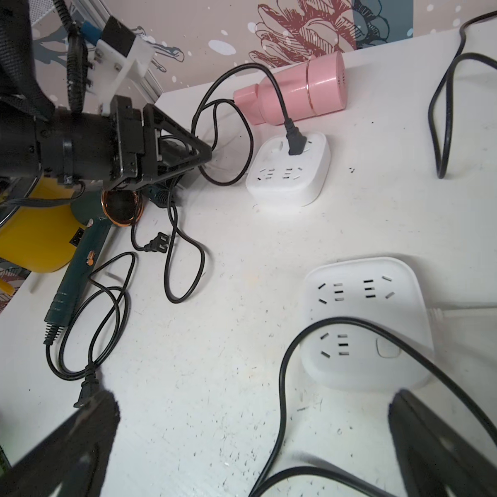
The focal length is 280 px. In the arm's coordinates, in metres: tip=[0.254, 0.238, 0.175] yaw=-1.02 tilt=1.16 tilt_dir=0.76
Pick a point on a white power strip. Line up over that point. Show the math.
White power strip: pixel (367, 288)
Spot straight below the gripper: (347, 442)
Offset right in the image ≈ 0.042 m
Offset up in the image ≈ 0.096 m
Image right, in the arm's axes = (cos(yaw), sin(yaw)) = (cos(-1.02), sin(-1.02)) = (0.523, -0.852)
Image up, in the arm's axes = (-sin(yaw), cos(yaw)) = (0.852, 0.523)
Move = offset right × image right + offset up × image up = 0.042 × (0.523, -0.852) + 0.096 × (0.852, 0.523) = (0.104, 0.014) m
New position = tip + move = (0.254, 0.238) + (0.104, 0.014) = (0.358, 0.252) m
Distance to move = √(0.104² + 0.014²) = 0.105 m
Already lined up (within 0.02 m)? 0.105 ≥ 0.02, so no
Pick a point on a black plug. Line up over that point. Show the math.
Black plug: pixel (297, 138)
Spot straight below the gripper: (347, 442)
Offset right in the image ≈ 0.007 m (measured parallel to the ground, though from here the point appears left of the landing spot)
Offset up in the image ≈ 0.288 m
Image right, in the arm's axes = (cos(yaw), sin(yaw)) = (cos(-1.02), sin(-1.02)) = (0.523, -0.852)
Image up, in the arm's axes = (-sin(yaw), cos(yaw)) = (0.852, 0.523)
Move = offset right × image right + offset up × image up = 0.007 × (0.523, -0.852) + 0.288 × (0.852, 0.523) = (0.249, 0.145) m
New position = tip + move = (0.254, 0.238) + (0.249, 0.145) = (0.503, 0.383) m
Distance to move = √(0.249² + 0.145²) = 0.288 m
Already lined up (within 0.02 m)? 0.288 ≥ 0.02, so no
